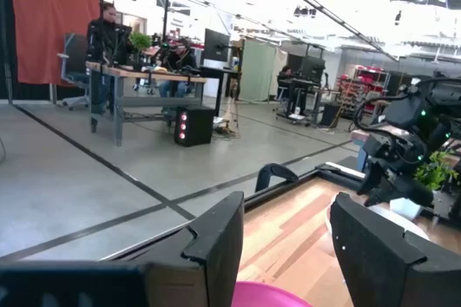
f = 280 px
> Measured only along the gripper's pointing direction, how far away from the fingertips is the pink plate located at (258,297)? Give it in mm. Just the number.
156
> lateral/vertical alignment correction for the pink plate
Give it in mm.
21 to the left, 210 down
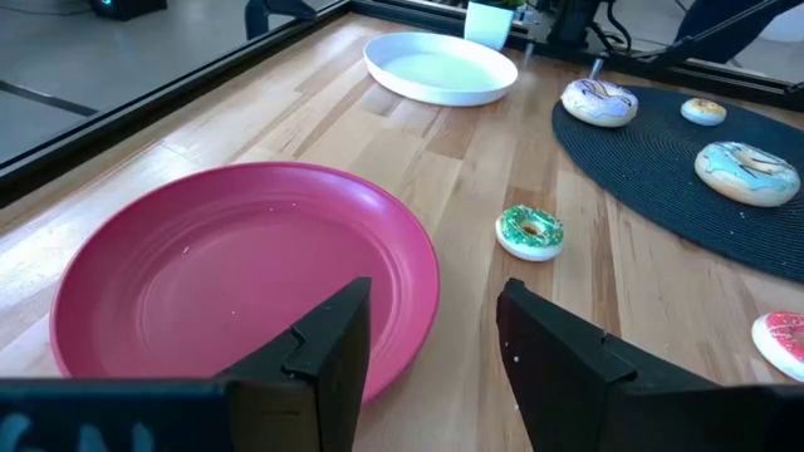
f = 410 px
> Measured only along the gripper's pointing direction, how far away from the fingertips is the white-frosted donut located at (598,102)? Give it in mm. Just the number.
377
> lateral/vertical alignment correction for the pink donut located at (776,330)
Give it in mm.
219 to the right, 88 down
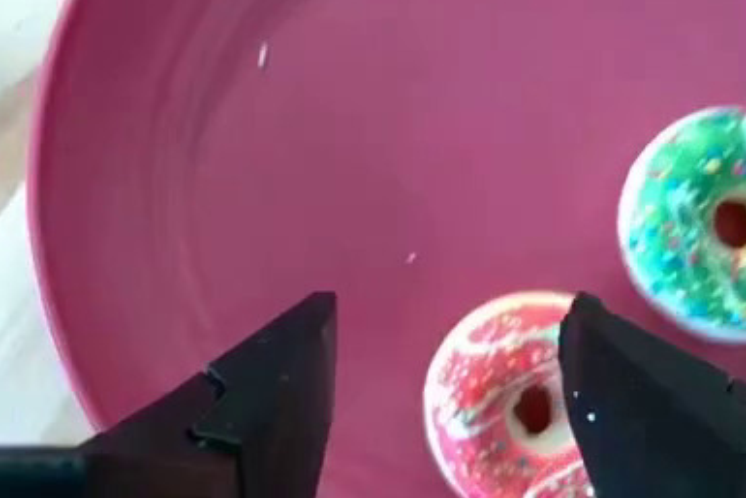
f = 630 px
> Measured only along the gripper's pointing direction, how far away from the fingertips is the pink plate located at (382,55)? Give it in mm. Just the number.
63
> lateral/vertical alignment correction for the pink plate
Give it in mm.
15 to the left, 40 up
